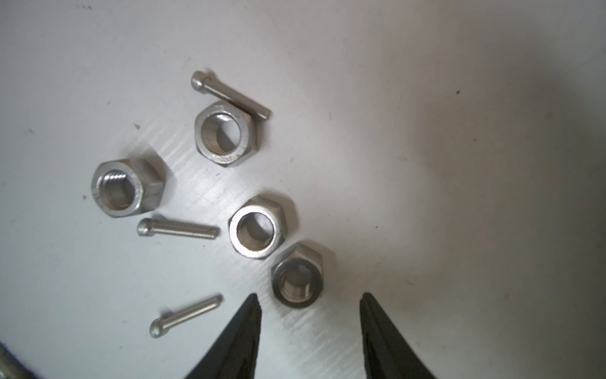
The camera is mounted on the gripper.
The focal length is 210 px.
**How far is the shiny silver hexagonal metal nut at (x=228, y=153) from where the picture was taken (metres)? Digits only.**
0.092

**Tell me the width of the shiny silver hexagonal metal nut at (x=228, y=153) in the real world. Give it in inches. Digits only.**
1.0

